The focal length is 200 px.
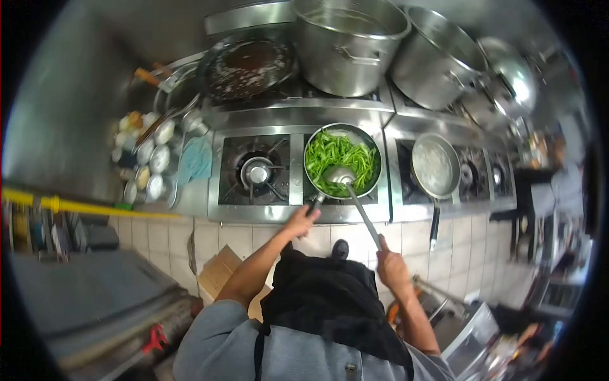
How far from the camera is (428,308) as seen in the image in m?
0.995

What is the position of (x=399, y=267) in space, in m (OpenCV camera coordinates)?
(0.244, 0.193, 0.412)

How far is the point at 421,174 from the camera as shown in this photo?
70.4 cm

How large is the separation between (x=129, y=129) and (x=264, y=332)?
100.1cm

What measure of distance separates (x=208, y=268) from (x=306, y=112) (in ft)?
4.621

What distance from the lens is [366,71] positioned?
56.1 centimetres

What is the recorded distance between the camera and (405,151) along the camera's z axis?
2.543 feet

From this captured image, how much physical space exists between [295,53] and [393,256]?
72.5 centimetres

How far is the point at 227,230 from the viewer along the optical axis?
1440 millimetres

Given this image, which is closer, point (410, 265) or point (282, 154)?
point (282, 154)

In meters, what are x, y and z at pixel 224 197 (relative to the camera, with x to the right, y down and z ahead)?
(-0.308, 0.033, 0.755)

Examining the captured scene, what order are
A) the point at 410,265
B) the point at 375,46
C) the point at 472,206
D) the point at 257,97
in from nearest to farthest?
the point at 375,46
the point at 257,97
the point at 472,206
the point at 410,265

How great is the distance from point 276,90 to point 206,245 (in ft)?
4.469

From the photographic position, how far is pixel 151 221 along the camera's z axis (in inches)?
58.08

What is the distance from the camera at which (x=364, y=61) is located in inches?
16.52

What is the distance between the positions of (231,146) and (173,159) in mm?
291

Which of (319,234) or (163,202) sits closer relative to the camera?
(163,202)

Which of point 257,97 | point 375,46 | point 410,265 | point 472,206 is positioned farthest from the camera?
point 410,265

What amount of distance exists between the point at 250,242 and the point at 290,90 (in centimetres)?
119.5

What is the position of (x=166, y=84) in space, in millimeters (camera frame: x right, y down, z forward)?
(-729, -567, 758)

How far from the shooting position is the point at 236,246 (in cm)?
148.6

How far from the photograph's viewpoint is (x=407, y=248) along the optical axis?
4.601 ft
